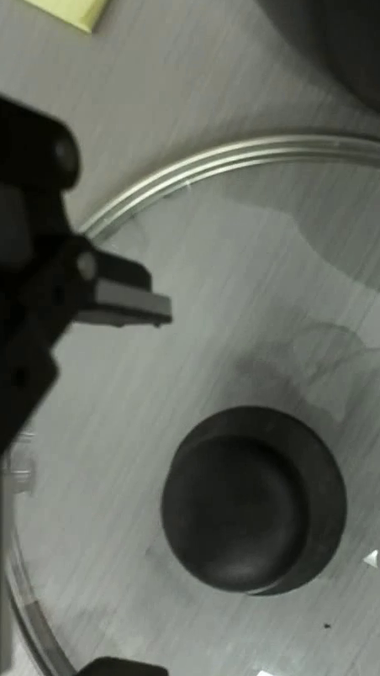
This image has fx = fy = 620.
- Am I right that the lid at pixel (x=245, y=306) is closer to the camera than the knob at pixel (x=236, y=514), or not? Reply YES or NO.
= NO
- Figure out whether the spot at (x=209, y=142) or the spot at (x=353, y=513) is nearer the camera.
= spot at (x=353, y=513)
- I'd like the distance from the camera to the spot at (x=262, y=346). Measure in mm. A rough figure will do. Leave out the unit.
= 239
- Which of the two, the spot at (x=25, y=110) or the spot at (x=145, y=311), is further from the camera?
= spot at (x=145, y=311)
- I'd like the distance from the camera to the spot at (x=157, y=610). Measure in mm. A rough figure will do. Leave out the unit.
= 246
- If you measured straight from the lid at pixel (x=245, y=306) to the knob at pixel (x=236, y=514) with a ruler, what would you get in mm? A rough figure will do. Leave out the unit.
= 95
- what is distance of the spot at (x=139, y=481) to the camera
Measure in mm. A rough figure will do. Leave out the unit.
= 254
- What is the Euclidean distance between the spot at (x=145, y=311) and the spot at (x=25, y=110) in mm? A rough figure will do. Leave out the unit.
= 53
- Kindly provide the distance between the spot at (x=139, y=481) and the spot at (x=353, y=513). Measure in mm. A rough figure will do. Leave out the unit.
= 88
